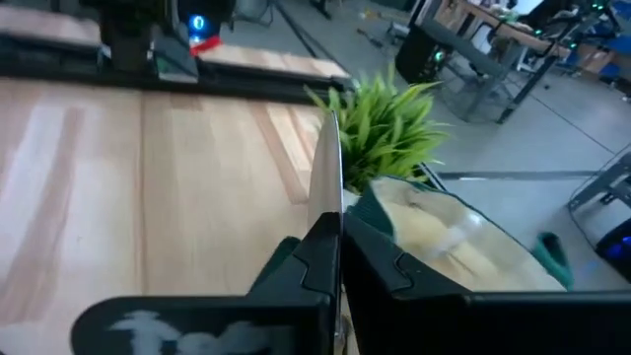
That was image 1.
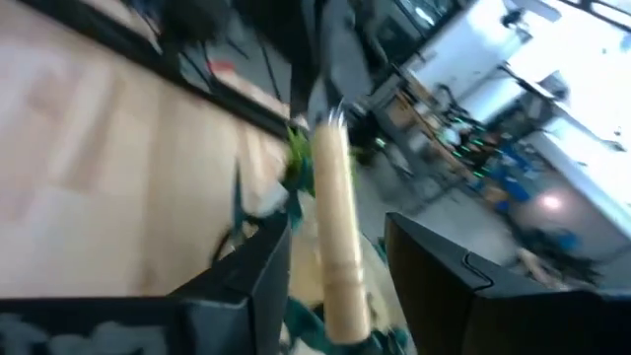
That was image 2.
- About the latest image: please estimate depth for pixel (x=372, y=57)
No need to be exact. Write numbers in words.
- two hundred sixty-eight millimetres
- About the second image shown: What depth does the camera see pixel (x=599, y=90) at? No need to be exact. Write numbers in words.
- three thousand four hundred twenty-two millimetres
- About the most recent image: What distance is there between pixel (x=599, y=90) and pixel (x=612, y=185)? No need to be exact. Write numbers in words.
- one thousand one hundred seven millimetres
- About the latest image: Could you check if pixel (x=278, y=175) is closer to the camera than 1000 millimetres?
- yep
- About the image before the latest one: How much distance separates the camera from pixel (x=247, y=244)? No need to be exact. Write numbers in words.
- two hundred ninety-one millimetres
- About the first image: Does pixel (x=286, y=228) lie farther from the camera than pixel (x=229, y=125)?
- nope
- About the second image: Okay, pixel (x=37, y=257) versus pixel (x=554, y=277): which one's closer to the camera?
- pixel (x=37, y=257)
